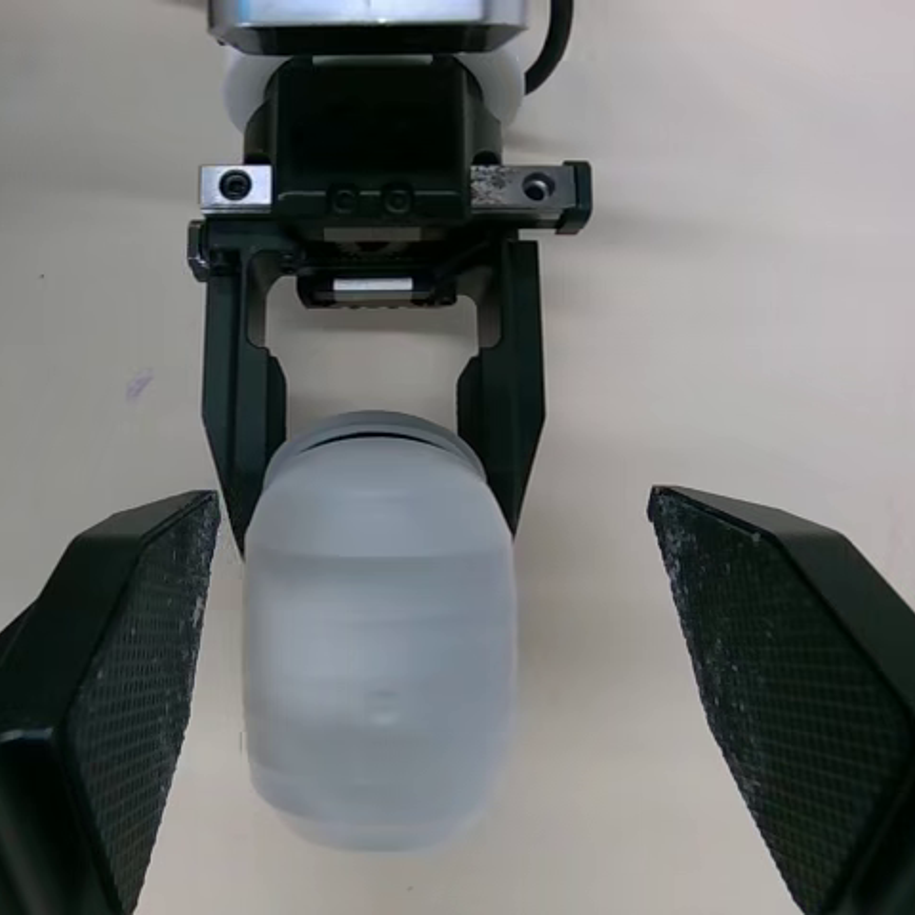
Operator: How much does the soap case measure along its longest side?
Robot: Roughly 7.1 centimeters at its longest.
Operator: The soap case: how wide?
Robot: 4.4 centimeters or so.
